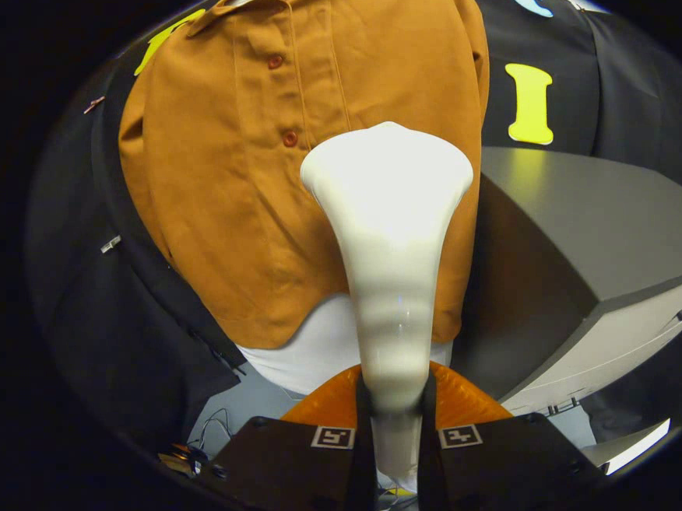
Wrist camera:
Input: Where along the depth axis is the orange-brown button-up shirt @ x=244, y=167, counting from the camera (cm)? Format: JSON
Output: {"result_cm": 22.2}
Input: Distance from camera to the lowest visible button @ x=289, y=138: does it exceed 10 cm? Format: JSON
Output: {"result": true}
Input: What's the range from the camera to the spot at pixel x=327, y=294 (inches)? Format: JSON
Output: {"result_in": 11.3}
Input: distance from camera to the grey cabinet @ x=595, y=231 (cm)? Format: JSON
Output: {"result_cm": 9.9}
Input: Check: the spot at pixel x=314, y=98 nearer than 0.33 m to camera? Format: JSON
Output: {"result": true}
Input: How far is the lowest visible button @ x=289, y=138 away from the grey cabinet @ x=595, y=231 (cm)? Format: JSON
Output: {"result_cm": 25.3}
